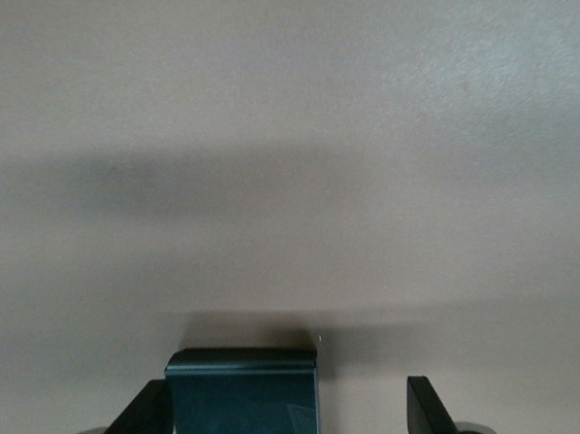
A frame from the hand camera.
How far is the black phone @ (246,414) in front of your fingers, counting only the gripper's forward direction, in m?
0.022
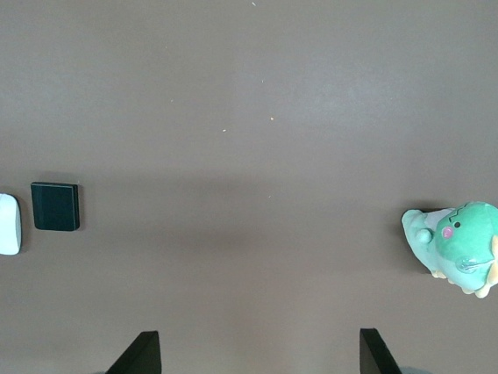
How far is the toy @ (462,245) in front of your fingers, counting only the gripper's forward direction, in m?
0.288
